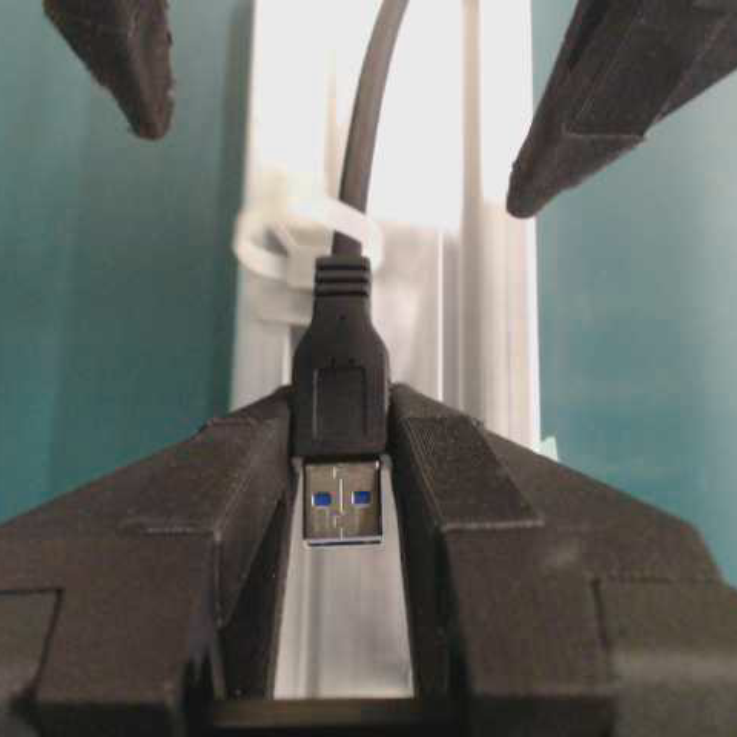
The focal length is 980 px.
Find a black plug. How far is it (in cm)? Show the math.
Location: (343, 356)
Endpoints: (340, 255), (340, 458)
Span in pixels = 458 - 255 = 203 px
Real span ~ 3.5 cm
Distance from the camera = focal length * real span / span in pixels = 980 * 3.5 / 203 = 16.9 cm
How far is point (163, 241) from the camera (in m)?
0.229
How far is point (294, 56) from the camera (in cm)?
22.0
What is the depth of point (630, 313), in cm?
22.4
